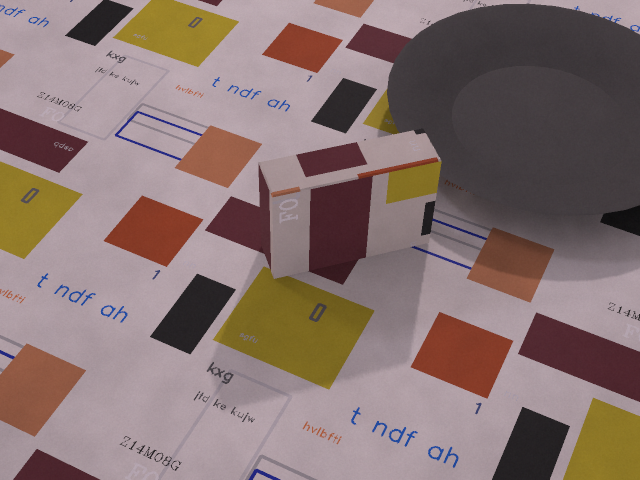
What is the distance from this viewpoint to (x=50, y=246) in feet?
1.79

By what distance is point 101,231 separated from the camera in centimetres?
55.4

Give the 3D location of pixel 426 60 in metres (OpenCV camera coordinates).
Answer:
(0.066, -0.112, 0.631)

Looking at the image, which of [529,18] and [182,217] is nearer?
[182,217]

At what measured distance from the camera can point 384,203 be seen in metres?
0.52

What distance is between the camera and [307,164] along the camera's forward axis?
1.645 feet

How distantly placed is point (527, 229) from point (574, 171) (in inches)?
2.09

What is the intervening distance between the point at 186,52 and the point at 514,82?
0.21 meters

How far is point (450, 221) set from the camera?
564mm

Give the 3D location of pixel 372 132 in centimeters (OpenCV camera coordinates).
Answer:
(3.2, -6.5, 61.1)

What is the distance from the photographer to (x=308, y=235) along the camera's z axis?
51.6 cm

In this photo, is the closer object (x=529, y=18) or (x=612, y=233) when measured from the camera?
(x=612, y=233)

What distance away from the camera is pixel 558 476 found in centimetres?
46.2

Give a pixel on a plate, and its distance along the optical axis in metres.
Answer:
[527,106], 0.623 metres

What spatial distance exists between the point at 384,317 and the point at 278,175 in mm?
92

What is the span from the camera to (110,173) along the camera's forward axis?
583 mm

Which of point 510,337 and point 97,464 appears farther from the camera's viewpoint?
point 510,337

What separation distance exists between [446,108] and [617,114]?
0.10m
